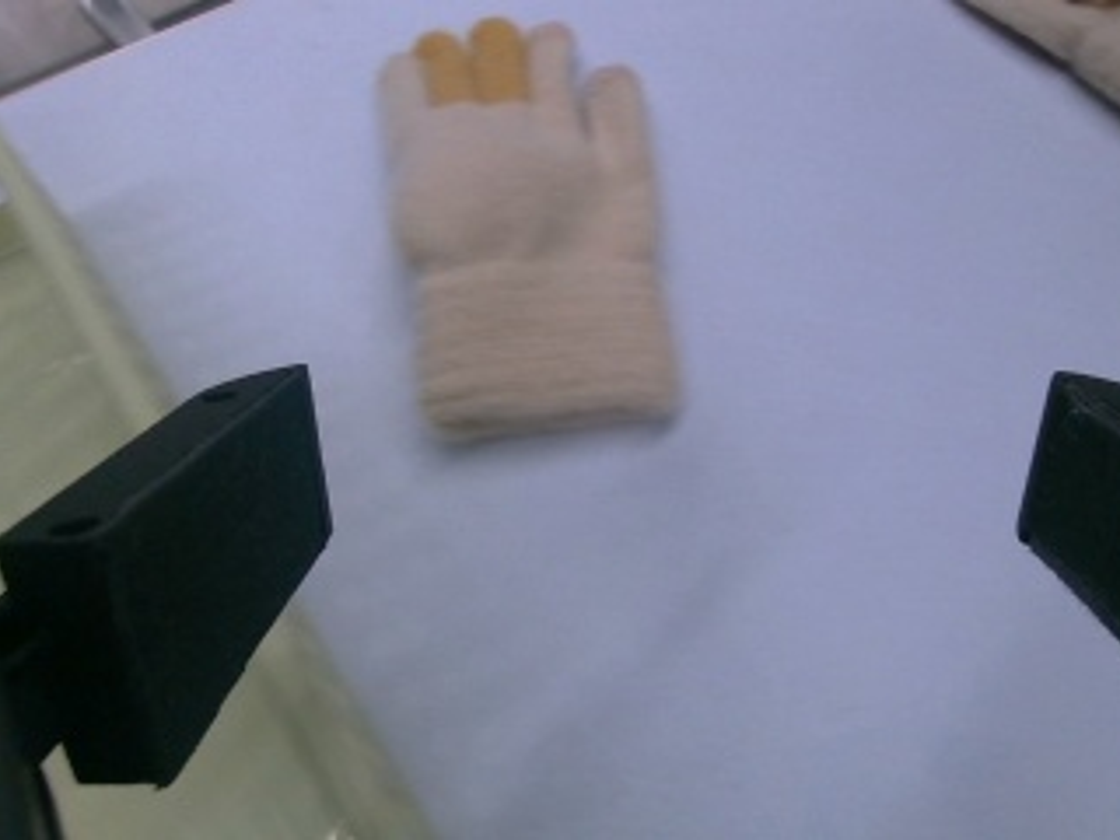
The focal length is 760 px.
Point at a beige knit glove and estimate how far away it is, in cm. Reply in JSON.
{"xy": [519, 155], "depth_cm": 24.7}
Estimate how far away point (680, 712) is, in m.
0.183
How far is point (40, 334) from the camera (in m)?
0.237
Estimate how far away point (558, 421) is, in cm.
21.8
